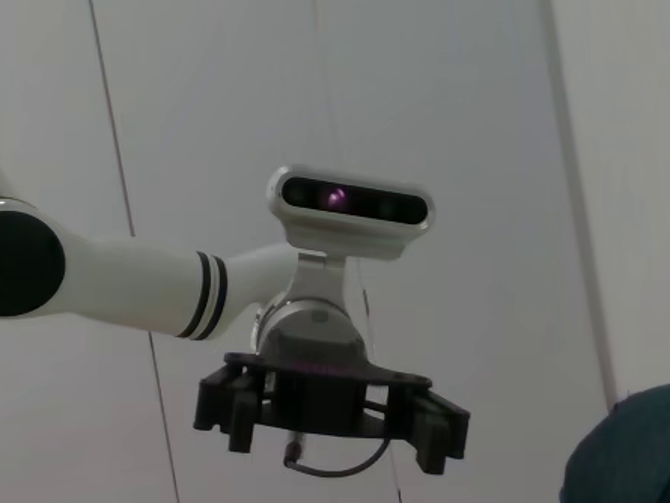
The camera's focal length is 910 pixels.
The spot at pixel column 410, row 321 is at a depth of 153 centimeters.
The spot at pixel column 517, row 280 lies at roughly 150 centimeters from the camera.
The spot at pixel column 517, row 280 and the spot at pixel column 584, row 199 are 17 centimeters apart.
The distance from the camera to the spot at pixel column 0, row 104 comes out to 157 centimeters.
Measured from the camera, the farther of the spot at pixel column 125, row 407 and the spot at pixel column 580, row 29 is the spot at pixel column 125, row 407.
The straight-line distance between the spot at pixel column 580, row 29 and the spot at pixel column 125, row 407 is 96 centimeters.
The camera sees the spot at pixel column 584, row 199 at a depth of 146 centimeters.
